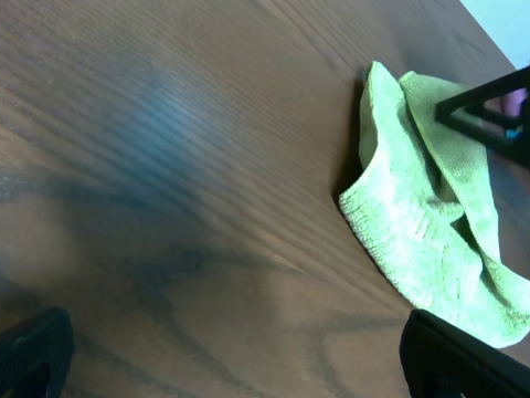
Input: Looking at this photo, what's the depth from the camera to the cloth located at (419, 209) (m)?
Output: 0.29 m
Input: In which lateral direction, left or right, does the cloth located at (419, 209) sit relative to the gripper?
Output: right
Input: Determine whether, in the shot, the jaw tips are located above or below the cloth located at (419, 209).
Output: below
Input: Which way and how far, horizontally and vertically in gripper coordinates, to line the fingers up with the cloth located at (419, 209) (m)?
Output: 0.15 m right, 0.06 m down
